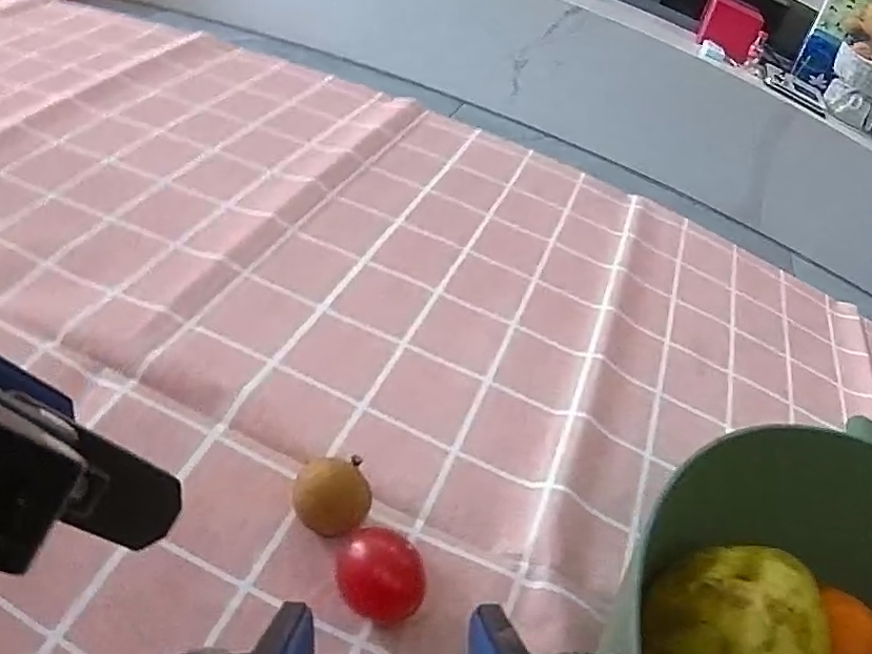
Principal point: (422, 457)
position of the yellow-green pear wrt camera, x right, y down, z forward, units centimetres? [9.0, 4.8, 18.8]
